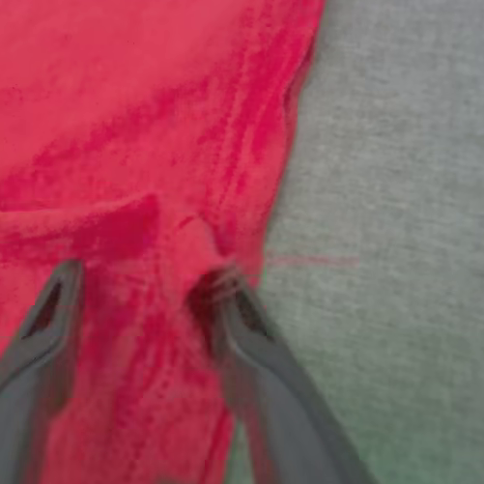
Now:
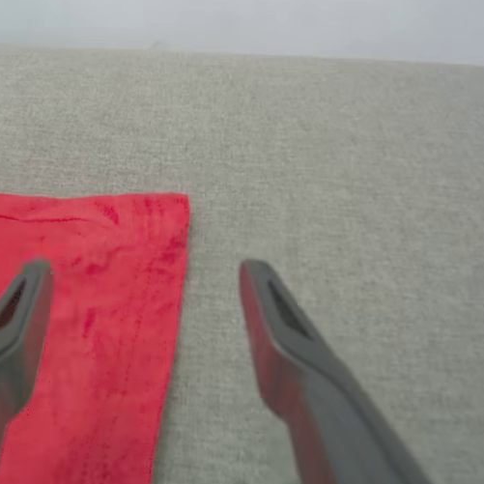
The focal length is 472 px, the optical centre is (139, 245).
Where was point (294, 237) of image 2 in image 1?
out of view
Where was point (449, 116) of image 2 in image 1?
out of view
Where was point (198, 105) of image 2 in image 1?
out of view
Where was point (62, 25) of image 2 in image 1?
out of view
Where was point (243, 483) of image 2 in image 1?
out of view
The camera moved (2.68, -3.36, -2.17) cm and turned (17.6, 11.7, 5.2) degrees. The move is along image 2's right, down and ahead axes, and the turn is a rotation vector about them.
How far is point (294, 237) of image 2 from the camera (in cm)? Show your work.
Match in image 1: out of view, so can't triangulate
Depth ≈ 18.8 cm
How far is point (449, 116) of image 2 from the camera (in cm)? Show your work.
Match in image 1: out of view, so can't triangulate
Depth ≈ 25.0 cm
